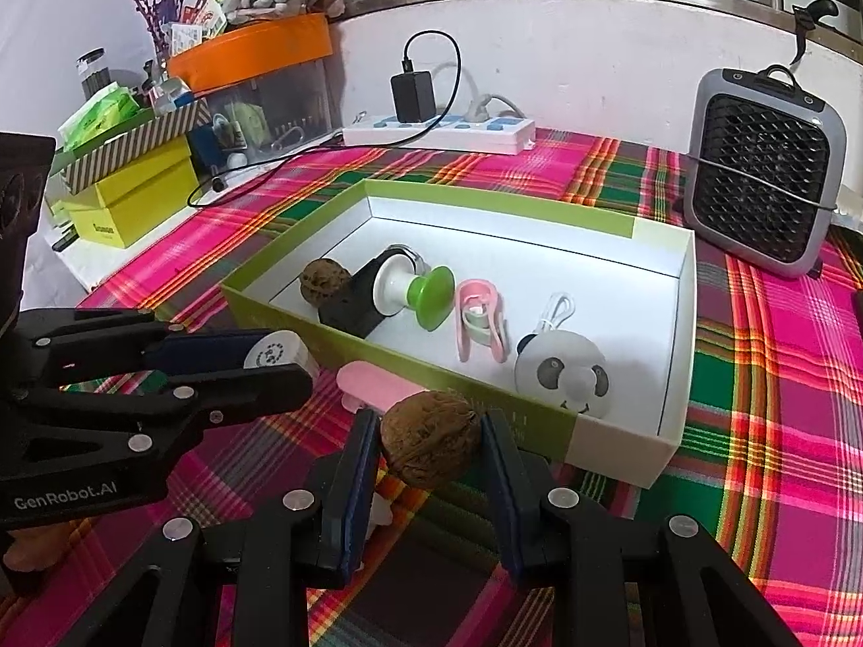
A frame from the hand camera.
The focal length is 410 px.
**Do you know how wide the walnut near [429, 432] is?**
I'd say 2.8cm.

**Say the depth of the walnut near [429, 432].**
The depth is 10.6cm.

